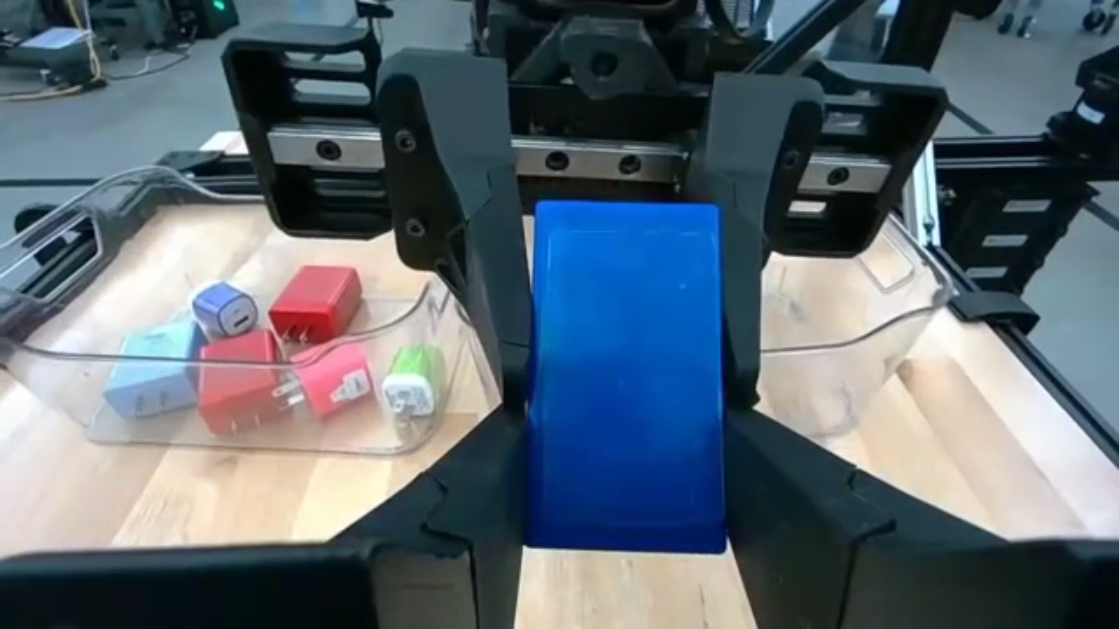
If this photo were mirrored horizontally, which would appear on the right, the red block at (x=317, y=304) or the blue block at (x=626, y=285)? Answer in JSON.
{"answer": "the red block"}
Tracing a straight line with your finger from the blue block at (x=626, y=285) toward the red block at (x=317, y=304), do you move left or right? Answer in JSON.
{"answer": "left"}
